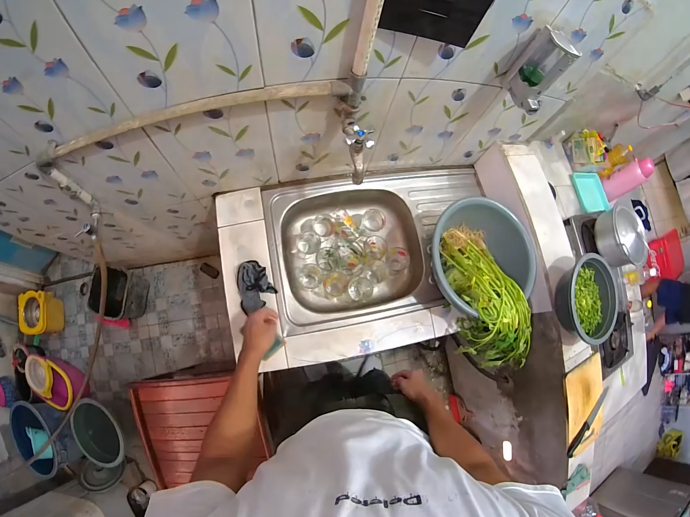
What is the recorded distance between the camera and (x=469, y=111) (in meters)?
0.629

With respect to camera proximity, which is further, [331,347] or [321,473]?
[331,347]

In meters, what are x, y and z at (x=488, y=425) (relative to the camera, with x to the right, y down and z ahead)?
(0.619, 0.695, 1.064)

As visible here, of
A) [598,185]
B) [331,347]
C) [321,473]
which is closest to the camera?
[321,473]

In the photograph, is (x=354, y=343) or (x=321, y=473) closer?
(x=321, y=473)

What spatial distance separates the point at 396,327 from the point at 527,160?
2.033 feet

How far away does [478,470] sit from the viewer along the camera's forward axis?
36.8 cm

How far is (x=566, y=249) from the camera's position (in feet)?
2.372

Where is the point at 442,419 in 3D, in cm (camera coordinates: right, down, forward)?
(18.2, 29.0, 48.9)

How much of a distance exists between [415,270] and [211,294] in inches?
39.09

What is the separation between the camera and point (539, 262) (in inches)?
28.00

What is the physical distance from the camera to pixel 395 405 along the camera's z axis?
0.579 metres

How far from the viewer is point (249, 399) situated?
45.9 centimetres

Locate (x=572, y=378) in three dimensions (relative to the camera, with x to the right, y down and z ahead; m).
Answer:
(0.638, 0.323, 0.635)

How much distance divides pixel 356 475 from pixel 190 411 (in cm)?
72.3

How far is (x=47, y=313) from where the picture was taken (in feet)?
3.370

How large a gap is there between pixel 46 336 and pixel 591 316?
8.546ft

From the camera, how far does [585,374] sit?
2.114ft

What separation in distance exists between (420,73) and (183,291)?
1390 mm

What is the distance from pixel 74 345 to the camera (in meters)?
1.216

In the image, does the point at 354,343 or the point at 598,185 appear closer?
the point at 354,343

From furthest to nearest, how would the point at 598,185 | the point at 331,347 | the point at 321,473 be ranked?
the point at 598,185 → the point at 331,347 → the point at 321,473

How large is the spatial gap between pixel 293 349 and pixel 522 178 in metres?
0.778
